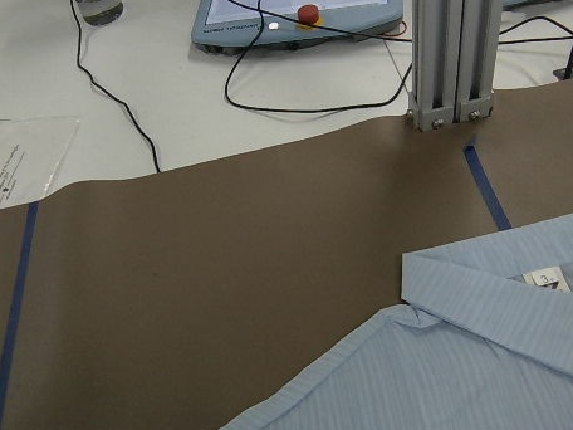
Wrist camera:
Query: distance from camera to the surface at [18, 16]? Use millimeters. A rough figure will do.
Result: Roughly 1013 mm.
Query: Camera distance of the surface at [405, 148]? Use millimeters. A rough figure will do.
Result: The depth is 514 mm.
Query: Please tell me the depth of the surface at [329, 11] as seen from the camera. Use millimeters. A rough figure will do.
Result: 799 mm or so.
